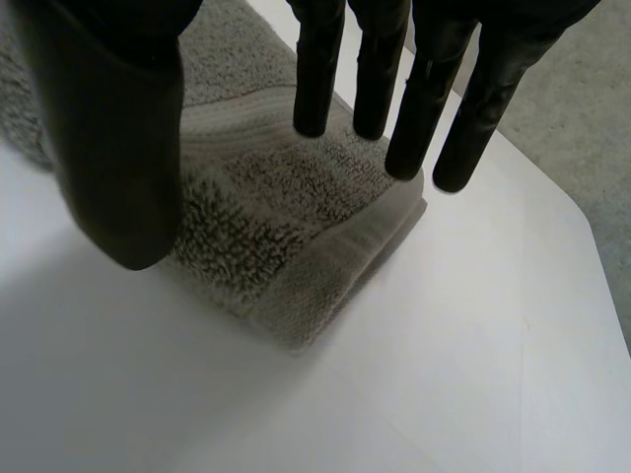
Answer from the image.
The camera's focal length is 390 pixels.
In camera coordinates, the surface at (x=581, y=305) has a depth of 326 mm.
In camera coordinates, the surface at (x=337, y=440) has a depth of 125 mm.
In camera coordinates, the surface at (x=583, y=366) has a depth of 260 mm.
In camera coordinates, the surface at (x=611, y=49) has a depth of 477 mm.
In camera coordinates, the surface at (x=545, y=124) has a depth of 544 mm.
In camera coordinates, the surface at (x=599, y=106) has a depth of 508 mm.
